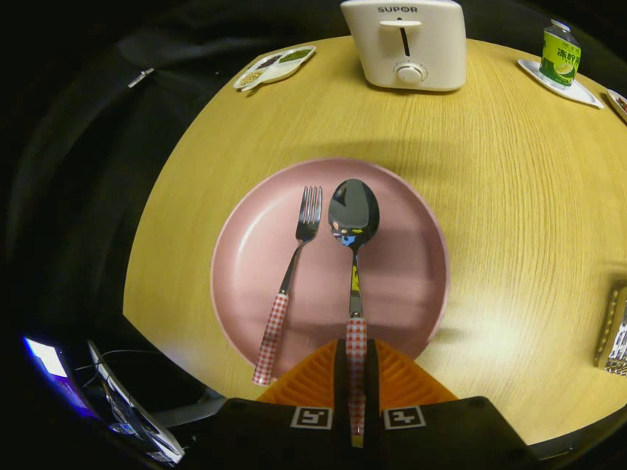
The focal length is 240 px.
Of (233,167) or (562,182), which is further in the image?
(233,167)

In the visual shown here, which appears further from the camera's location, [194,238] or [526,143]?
[194,238]

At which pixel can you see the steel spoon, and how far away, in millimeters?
[354, 256], 184 millimeters

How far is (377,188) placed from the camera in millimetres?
196

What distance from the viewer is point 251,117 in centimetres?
34.5

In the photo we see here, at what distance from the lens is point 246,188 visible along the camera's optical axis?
27.7cm

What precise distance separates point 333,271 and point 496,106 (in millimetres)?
296

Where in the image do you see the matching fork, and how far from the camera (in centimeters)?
(291, 275), 20.5 centimeters

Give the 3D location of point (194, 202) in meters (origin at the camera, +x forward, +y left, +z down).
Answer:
(0.314, 0.171, -0.055)

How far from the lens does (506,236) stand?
0.495 feet

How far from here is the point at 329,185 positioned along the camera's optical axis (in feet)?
0.72

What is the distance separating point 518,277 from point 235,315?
250mm

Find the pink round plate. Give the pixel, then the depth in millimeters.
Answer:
(251, 264), 229 millimeters

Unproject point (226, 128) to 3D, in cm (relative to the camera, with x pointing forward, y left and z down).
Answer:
(36.1, 15.7, -20.8)

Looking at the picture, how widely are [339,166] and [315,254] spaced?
0.09 meters

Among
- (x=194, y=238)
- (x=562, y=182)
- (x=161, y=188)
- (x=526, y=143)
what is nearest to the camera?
(x=562, y=182)

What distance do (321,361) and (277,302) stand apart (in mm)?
87

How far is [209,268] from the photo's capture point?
0.859 feet

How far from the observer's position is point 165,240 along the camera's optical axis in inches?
12.52

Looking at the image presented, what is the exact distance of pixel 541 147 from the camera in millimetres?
154
